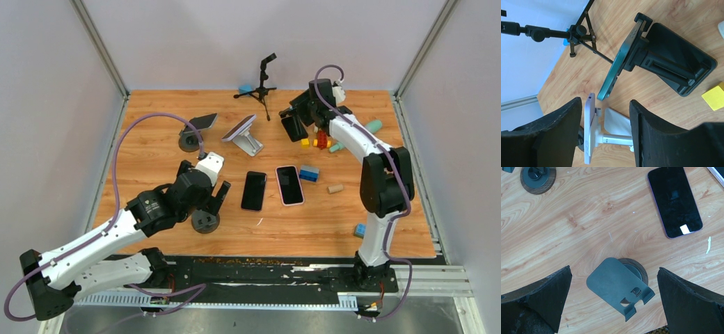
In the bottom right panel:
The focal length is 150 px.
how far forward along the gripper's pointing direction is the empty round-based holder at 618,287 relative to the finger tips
0.030 m.

